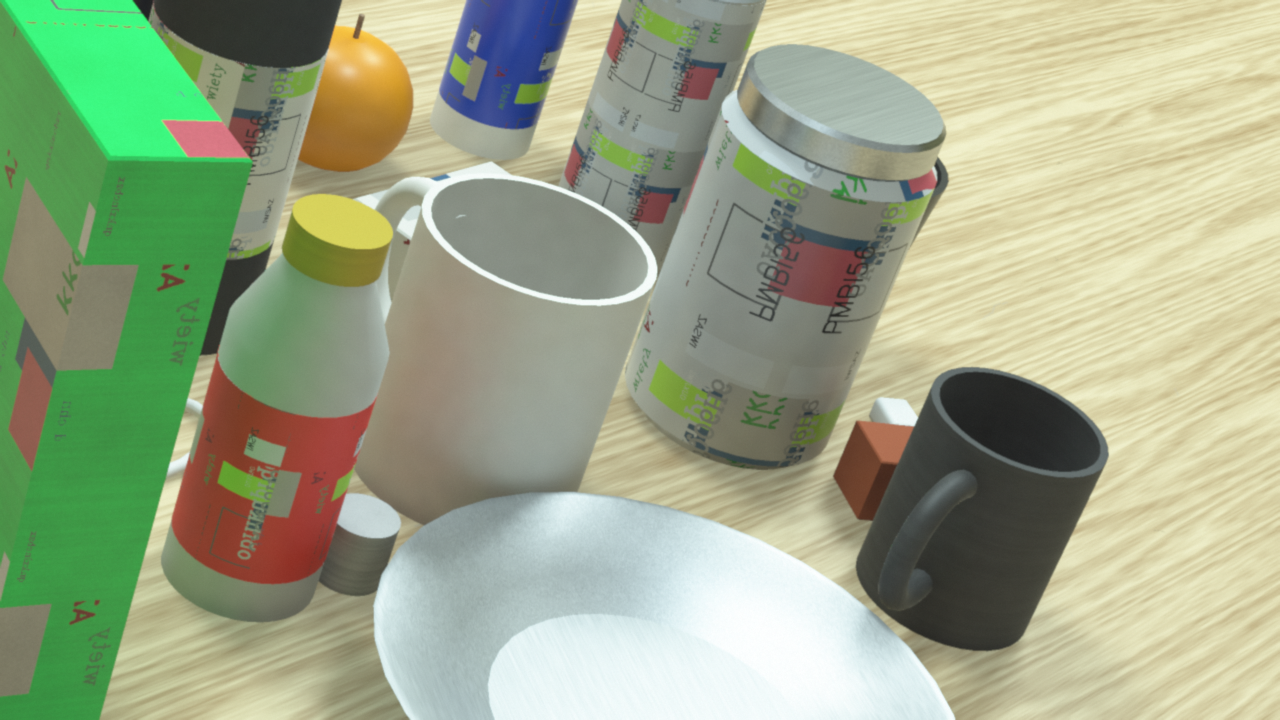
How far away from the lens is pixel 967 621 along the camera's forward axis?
0.933 m

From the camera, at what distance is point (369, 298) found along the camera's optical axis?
0.789m

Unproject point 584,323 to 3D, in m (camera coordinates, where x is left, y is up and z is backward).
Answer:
(0.018, 0.012, -0.865)

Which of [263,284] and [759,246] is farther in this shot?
[759,246]

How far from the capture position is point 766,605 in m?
0.899

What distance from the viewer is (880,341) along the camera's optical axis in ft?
3.662

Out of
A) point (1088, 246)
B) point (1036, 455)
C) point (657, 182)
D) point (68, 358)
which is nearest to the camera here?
point (68, 358)

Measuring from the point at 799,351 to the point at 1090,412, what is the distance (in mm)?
206

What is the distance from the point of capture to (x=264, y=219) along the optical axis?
0.927 metres

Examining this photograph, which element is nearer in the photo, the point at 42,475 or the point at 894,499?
the point at 42,475

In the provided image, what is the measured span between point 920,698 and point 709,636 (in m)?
0.072

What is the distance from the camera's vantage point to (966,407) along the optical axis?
0.959m

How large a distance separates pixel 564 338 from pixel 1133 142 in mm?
607

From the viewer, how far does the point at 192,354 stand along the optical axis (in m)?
0.678

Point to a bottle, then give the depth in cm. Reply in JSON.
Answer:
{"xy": [283, 419], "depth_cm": 78.9}

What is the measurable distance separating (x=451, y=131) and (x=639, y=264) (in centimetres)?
25.8

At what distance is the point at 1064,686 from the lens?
3.082ft

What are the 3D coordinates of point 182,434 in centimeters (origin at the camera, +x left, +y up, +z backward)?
(15.2, -2.5, -90.1)
